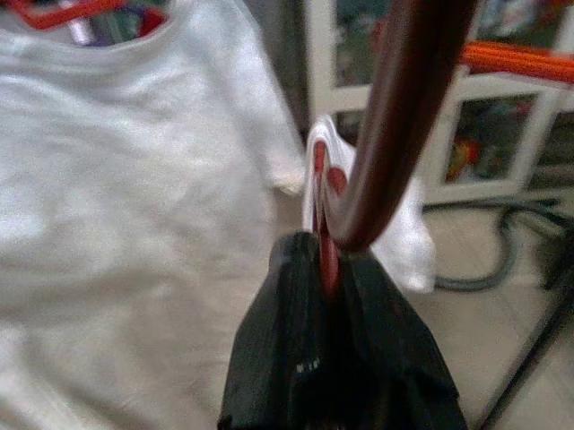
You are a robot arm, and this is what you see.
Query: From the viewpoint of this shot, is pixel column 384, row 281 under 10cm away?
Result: Yes
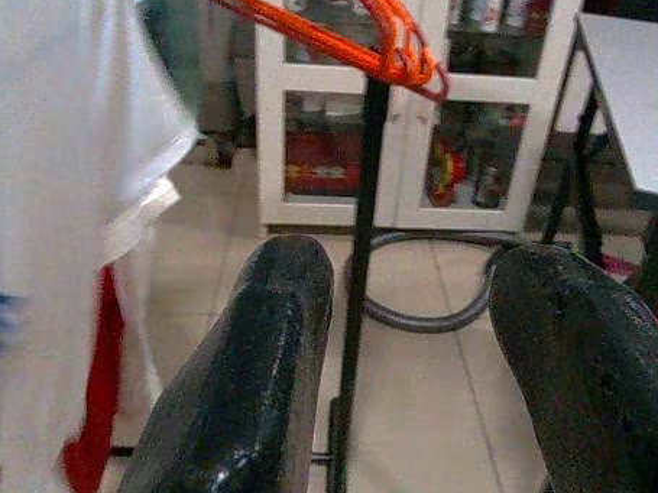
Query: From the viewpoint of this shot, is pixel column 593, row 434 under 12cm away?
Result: Yes
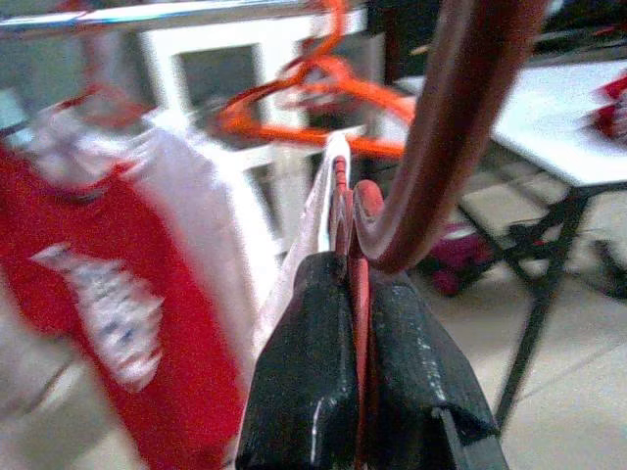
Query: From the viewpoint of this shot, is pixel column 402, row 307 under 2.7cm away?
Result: No
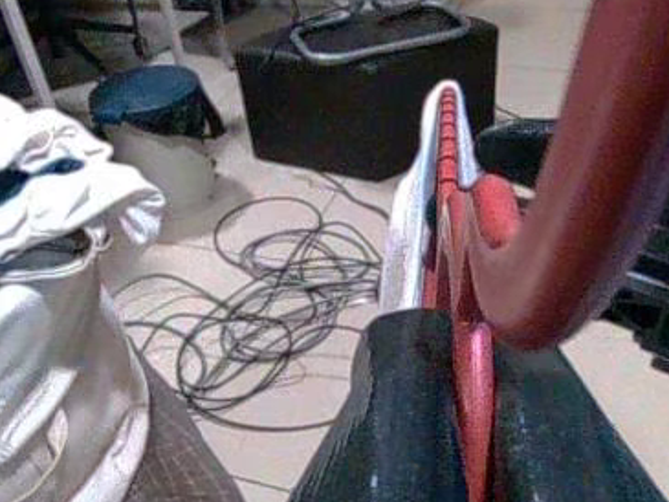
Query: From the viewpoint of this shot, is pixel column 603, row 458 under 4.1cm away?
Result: No
